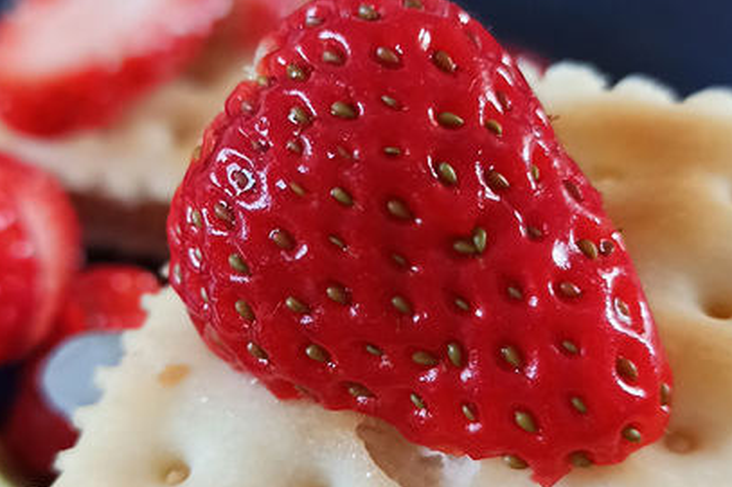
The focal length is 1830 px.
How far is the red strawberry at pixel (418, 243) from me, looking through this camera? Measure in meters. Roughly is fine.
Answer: roughly 0.11 meters
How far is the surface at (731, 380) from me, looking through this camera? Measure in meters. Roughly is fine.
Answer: roughly 0.13 meters
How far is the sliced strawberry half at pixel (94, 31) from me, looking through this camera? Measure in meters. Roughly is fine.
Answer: roughly 0.17 meters
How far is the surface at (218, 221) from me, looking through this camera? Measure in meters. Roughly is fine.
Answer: roughly 0.12 meters
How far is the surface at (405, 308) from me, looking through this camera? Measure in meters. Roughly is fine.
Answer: roughly 0.12 meters
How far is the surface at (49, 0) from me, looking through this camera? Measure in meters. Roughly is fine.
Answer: roughly 0.18 meters
